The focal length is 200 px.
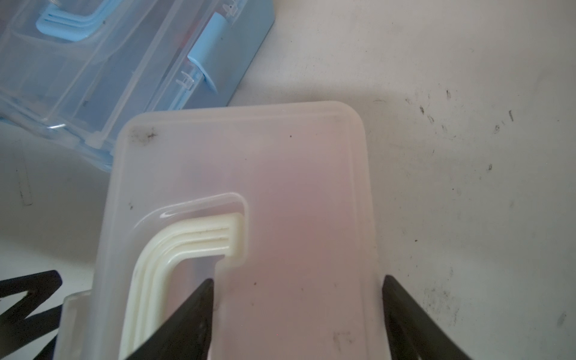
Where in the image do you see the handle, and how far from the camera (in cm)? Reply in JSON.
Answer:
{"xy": [187, 237], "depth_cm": 10.5}

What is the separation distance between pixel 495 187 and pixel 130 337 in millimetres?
327

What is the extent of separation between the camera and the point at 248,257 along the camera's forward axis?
0.339ft

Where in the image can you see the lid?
(280, 174)

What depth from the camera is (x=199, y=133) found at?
0.117 m

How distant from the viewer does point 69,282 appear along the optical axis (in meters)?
0.222

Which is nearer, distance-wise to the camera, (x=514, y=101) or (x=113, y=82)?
(x=113, y=82)

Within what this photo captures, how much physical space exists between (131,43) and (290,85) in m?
0.161

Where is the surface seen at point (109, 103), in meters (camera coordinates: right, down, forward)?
(-0.138, -0.053, 0.154)

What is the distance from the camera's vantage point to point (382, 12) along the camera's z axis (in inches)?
10.80

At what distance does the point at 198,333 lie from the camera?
8.2 centimetres

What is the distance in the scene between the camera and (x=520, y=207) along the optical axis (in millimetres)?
211

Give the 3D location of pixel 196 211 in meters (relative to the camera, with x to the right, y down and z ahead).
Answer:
(-0.051, 0.017, 0.109)

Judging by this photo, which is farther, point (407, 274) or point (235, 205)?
point (407, 274)

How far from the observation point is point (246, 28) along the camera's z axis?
0.723ft

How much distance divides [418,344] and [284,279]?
0.057 m

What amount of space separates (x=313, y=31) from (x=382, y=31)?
0.091 metres

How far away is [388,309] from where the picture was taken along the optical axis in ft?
0.287

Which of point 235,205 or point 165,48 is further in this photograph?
point 165,48
